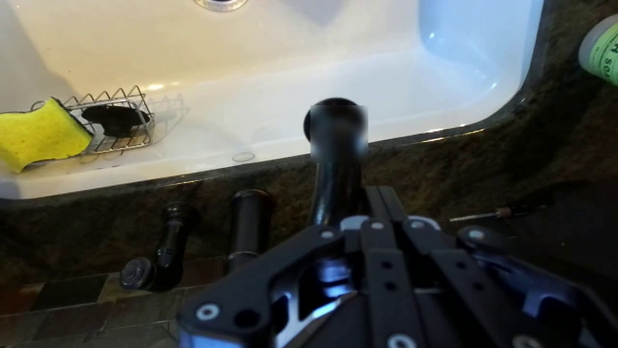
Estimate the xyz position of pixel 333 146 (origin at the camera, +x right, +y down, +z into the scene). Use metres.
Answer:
(0.010, -0.014, 0.167)

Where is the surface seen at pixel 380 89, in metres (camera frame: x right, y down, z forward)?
(0.107, -0.133, 0.550)

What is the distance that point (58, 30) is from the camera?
0.542m

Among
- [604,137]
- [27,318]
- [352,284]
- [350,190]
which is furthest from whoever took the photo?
[27,318]

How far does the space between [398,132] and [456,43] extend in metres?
0.183

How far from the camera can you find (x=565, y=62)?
1.324 feet

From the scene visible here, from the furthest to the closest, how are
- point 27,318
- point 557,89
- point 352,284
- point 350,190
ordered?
point 27,318 > point 557,89 > point 350,190 > point 352,284

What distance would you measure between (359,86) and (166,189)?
0.327m

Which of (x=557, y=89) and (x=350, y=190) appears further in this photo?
(x=557, y=89)

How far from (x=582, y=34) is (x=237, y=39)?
462 mm

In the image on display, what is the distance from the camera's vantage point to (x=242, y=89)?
0.592 m

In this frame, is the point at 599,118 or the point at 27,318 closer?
the point at 599,118

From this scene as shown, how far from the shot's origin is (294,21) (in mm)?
566

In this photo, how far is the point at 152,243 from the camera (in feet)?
1.695

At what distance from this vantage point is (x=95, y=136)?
0.510 meters

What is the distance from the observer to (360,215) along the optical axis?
15.2cm

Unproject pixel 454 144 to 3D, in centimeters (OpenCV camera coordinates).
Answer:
(18.4, -4.0, 45.8)

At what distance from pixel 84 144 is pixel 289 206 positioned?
291mm

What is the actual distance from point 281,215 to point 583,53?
407mm

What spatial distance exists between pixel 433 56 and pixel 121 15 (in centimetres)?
48.8

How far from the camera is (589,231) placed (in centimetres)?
43.3

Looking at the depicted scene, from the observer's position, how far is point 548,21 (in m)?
0.387

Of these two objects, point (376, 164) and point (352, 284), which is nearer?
point (352, 284)
